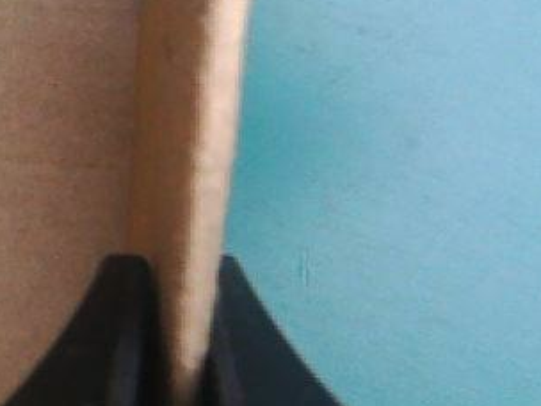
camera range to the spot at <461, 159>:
20.4 centimeters.
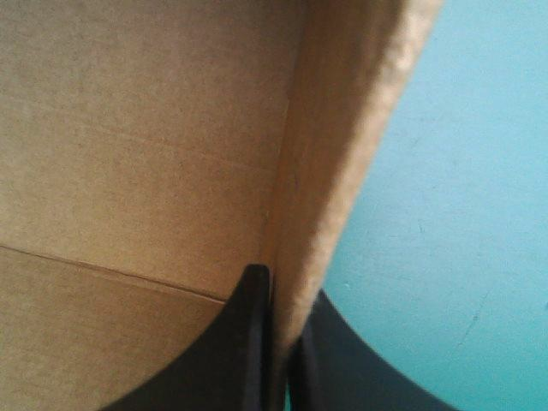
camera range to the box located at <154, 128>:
20.5 centimeters.
